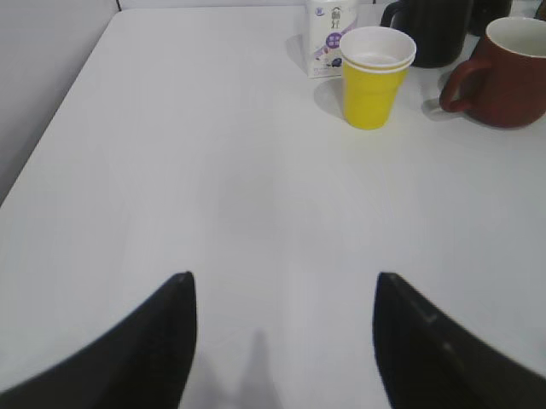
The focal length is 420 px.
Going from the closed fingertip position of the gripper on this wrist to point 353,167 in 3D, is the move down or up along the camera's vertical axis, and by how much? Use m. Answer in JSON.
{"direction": "up", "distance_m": 0.054}

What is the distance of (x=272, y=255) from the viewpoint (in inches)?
13.40

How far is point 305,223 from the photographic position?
0.361 meters

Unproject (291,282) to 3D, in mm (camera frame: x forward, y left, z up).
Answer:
(323, -14, -71)

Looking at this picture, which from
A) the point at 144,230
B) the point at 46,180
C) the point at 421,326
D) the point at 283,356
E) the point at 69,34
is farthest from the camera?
the point at 69,34

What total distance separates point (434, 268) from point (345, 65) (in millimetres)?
201

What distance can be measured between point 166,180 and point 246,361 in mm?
191

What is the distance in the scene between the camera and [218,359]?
0.286 meters

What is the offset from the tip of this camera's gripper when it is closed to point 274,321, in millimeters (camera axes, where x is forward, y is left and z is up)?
(181, 1, -63)

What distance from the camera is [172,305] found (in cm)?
9.8

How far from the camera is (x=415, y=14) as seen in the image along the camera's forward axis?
0.482 m

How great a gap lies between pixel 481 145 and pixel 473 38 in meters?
0.224

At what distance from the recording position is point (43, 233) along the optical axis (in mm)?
363

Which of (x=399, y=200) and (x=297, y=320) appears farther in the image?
(x=399, y=200)

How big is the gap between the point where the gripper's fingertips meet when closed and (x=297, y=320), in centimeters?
19.2

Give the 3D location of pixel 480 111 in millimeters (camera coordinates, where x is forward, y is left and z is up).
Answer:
(435, -213, 81)

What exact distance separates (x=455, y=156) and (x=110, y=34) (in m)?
0.491

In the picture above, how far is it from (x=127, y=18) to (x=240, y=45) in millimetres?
194

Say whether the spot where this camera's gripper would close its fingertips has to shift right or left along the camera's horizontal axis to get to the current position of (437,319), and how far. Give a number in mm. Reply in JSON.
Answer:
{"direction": "right", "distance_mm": 33}

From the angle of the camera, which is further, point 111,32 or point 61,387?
point 111,32

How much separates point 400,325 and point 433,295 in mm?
238

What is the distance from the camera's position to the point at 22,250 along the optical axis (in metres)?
0.352

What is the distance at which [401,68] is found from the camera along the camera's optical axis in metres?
0.381

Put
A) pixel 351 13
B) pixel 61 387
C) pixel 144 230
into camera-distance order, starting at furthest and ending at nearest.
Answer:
pixel 351 13 → pixel 144 230 → pixel 61 387

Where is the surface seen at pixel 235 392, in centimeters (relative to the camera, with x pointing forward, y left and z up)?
(27.1, 2.4, -13.0)

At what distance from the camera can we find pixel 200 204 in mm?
380

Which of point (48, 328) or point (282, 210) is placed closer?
point (48, 328)
